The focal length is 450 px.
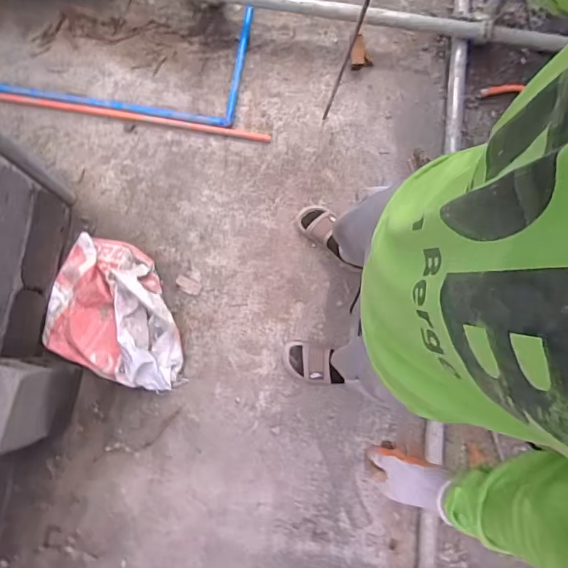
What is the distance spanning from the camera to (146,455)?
51.16 inches

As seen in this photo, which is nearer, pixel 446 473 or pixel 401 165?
pixel 446 473

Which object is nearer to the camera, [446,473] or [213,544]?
[446,473]

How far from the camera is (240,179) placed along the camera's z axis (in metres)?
1.428

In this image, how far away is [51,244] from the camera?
1.268 metres

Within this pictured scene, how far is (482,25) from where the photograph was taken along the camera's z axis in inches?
55.43

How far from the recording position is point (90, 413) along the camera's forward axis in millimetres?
1322

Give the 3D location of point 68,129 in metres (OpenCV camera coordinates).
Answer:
(-0.710, -0.508, 1.394)

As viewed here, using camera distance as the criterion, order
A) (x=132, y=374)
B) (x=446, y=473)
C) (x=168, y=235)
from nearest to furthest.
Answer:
(x=446, y=473) → (x=132, y=374) → (x=168, y=235)

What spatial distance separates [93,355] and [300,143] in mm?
925

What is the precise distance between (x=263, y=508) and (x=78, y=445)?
1.880 ft

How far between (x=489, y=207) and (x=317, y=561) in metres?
1.284

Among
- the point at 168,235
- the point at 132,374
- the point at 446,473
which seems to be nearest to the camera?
the point at 446,473

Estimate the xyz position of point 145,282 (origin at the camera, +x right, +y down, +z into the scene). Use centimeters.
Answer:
(-41.5, -0.5, 130.1)

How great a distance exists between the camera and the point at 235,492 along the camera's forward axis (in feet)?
4.313

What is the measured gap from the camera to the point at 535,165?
9.93 inches

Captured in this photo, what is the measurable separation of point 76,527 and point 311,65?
1.593 meters

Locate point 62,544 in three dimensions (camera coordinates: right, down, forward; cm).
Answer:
(-62.4, 72.5, 123.8)

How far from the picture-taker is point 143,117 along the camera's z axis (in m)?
1.424

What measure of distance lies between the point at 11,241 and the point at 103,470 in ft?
2.325

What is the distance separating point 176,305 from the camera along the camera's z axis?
1361mm

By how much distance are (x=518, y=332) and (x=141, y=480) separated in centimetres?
128.3

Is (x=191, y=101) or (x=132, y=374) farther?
(x=191, y=101)
